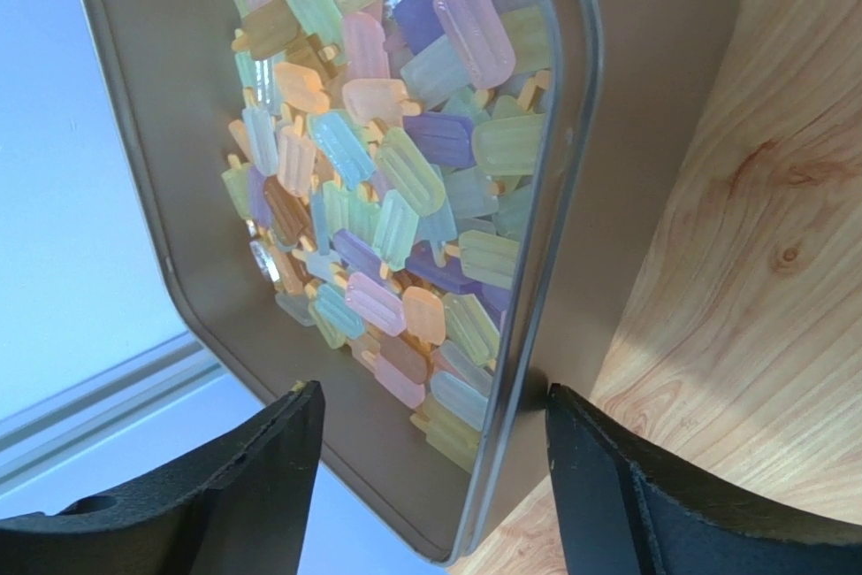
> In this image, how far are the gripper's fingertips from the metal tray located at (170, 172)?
I'd put it at 6.0 inches.
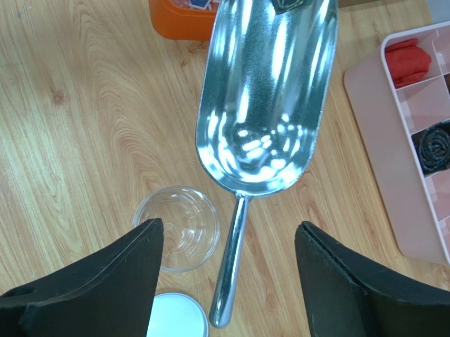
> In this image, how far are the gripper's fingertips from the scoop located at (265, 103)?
I'd put it at 2.3 inches.
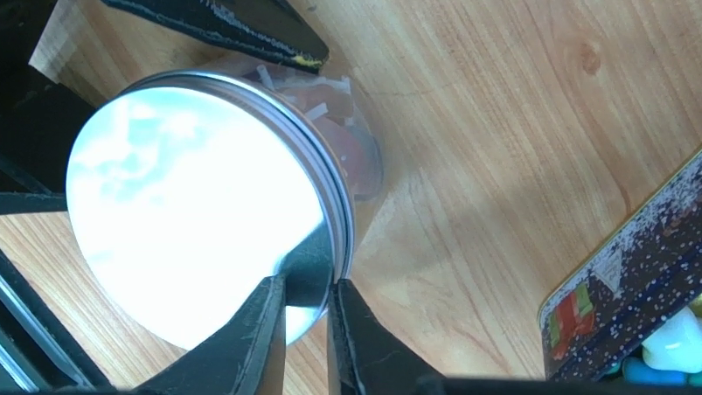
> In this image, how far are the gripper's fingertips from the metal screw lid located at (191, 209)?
I'd put it at 1.4 inches.
